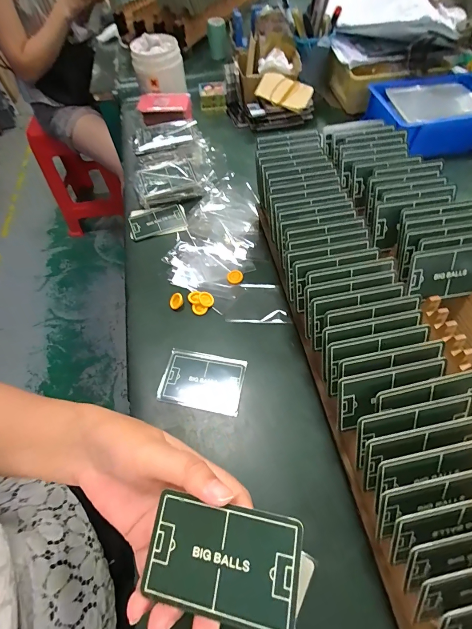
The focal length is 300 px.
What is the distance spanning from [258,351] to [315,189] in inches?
7.63

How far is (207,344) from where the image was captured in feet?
1.217

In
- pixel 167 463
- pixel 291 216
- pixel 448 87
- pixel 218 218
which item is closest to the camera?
pixel 167 463

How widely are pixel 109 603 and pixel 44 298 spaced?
1323 mm

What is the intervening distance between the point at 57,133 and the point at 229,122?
87.1 centimetres

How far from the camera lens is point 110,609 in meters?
0.326

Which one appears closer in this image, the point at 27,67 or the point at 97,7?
the point at 97,7

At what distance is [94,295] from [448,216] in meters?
1.294

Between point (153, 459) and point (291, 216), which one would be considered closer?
point (153, 459)

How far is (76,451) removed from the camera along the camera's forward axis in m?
0.224

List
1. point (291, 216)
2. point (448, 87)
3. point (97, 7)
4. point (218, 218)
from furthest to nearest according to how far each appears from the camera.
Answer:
point (97, 7)
point (448, 87)
point (218, 218)
point (291, 216)

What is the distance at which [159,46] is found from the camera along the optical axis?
575 millimetres

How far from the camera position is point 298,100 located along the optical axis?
56.5 cm

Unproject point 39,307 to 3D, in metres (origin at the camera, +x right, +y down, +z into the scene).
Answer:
(-0.878, -0.031, 1.347)

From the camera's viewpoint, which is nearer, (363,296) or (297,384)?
(363,296)

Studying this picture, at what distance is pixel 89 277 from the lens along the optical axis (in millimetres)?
1355

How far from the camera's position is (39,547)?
30.7 cm

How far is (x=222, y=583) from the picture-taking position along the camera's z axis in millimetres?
164

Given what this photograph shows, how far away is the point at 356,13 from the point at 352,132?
1.560 feet

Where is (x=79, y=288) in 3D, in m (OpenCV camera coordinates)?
(-0.691, -0.113, 1.332)

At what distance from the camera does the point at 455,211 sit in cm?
30.3

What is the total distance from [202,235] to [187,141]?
0.186 metres

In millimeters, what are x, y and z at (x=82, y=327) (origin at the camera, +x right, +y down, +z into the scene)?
(-633, 52, 1239)
